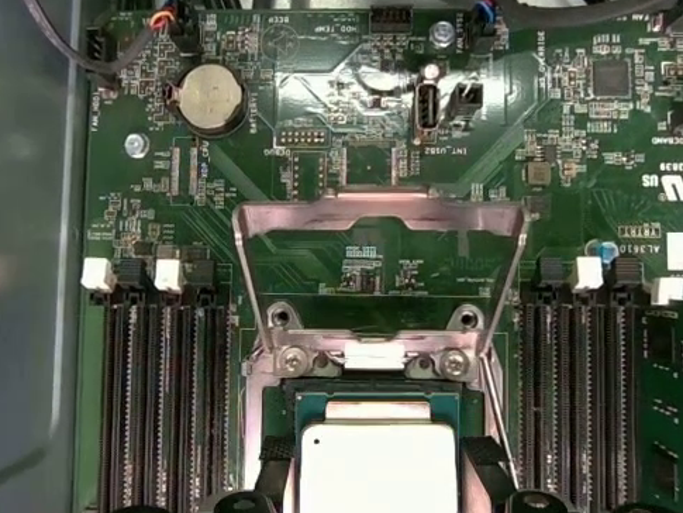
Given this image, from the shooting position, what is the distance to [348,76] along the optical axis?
0.17 meters

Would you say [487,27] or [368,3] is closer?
[487,27]

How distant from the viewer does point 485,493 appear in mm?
121

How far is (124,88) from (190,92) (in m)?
0.02

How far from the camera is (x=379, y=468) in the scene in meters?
0.15

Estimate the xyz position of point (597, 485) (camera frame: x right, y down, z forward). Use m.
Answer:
(0.074, 0.066, 0.161)

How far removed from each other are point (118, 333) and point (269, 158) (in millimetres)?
69

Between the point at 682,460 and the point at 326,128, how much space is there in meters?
0.13

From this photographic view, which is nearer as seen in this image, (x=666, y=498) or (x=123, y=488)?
(x=666, y=498)

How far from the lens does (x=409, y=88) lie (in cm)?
17.0

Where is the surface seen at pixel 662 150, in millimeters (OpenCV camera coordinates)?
(98, -32, 166)

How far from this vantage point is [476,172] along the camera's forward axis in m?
0.17

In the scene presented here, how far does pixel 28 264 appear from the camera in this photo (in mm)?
151

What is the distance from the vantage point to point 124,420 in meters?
0.17

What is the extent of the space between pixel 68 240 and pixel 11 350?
3.7 centimetres

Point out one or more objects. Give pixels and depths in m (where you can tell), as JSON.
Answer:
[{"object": "coin battery", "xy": [207, 100], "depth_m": 0.167}, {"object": "cpu cover", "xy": [380, 216]}]

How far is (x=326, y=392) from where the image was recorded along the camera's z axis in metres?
0.15
